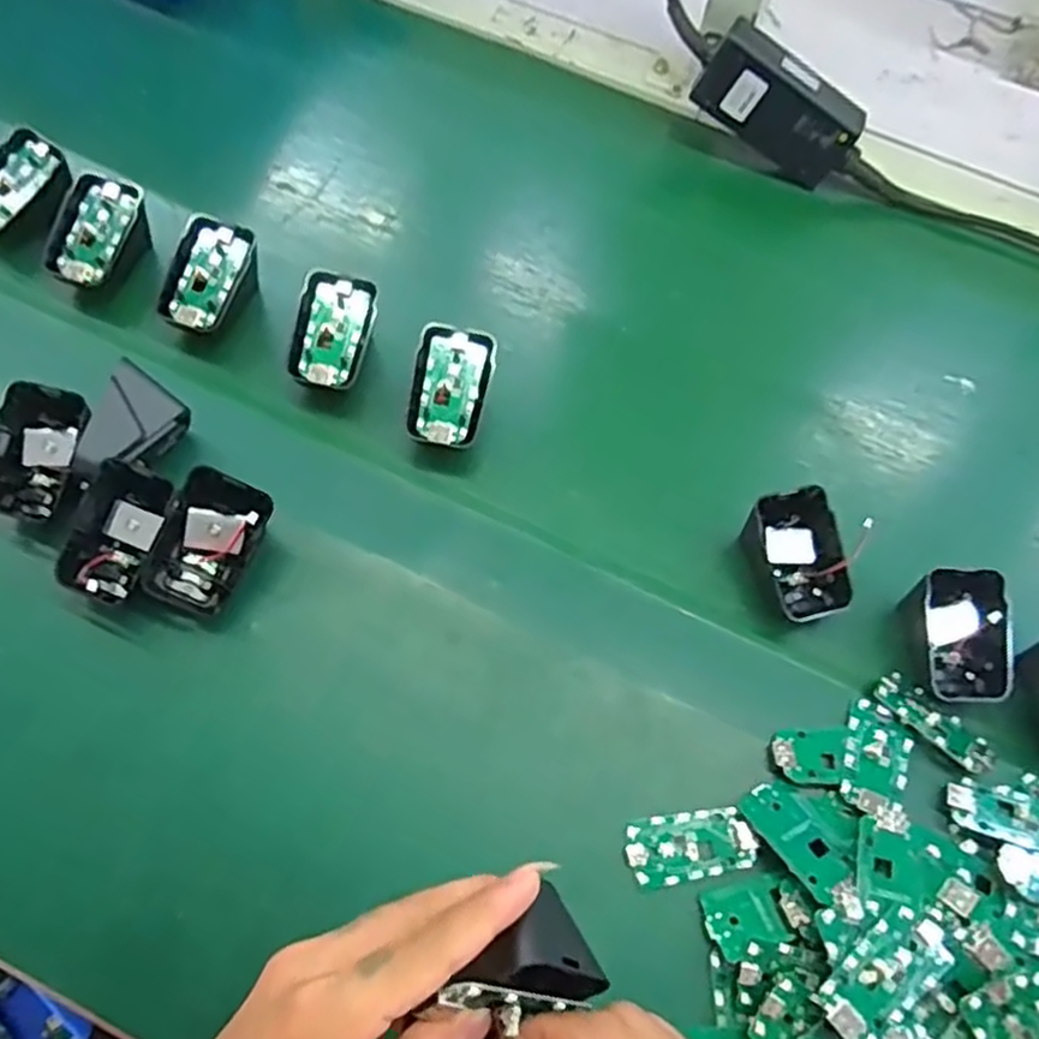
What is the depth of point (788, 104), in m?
0.552
